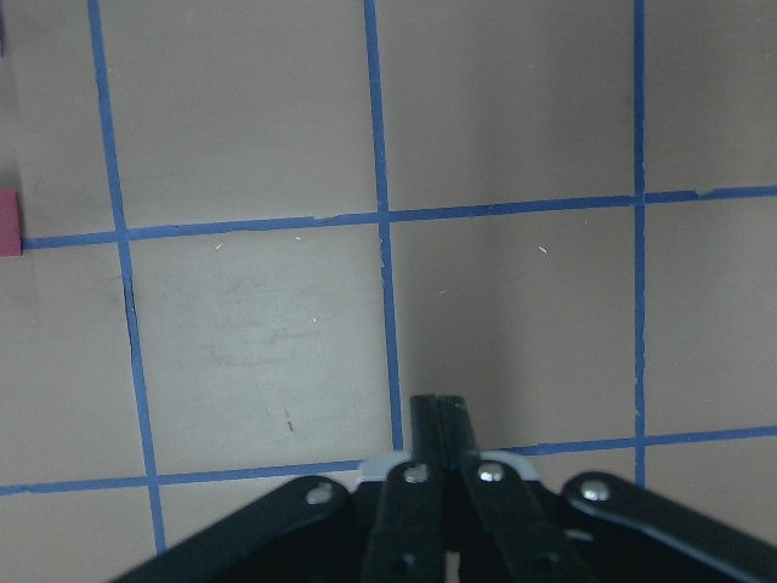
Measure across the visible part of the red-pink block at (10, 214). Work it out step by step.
True size ≈ 5.9 cm
Endpoints: (10, 190), (10, 255)
Apparent size = 255 - 190 = 65 px
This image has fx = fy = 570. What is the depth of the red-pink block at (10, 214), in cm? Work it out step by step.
Distance = focal length × true size / apparent size = 570 × 5.9 / 65 = 51.7 cm
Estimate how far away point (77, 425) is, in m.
0.546
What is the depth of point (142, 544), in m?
0.565
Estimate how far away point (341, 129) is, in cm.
51.6
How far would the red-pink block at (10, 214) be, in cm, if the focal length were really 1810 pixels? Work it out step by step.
Distance = focal length × true size / apparent size = 1810 × 5.9 / 65 = 164.3 cm
